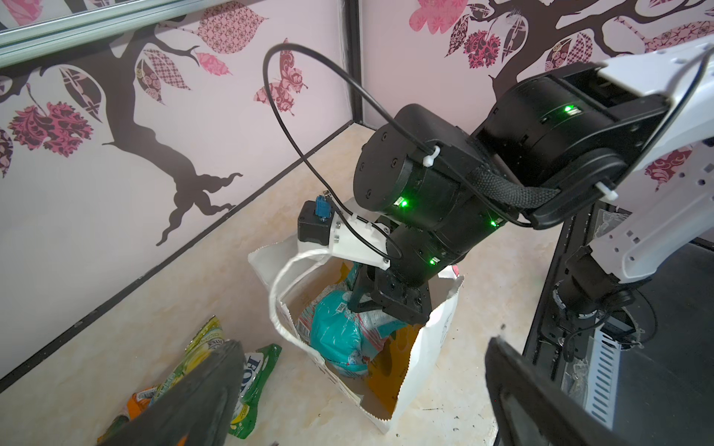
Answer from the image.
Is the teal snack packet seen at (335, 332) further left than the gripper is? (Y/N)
Y

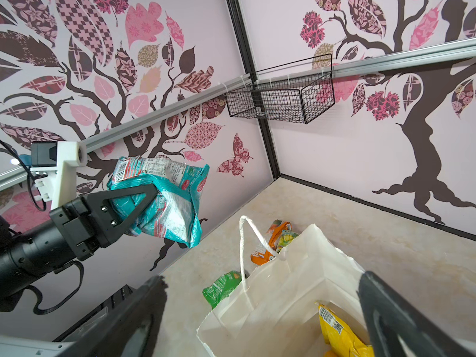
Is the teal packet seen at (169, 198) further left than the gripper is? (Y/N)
Y

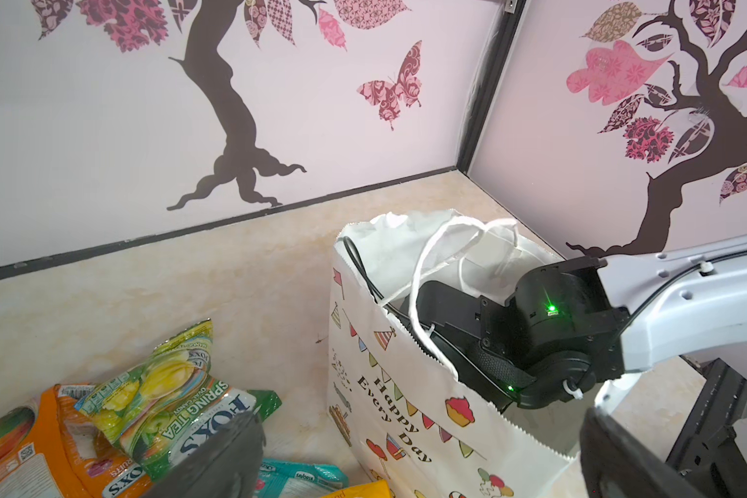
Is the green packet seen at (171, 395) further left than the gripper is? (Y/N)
Y

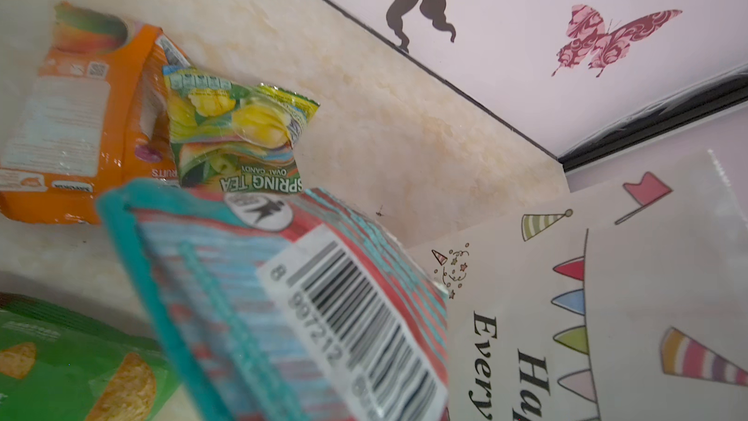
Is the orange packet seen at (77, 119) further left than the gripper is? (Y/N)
Y

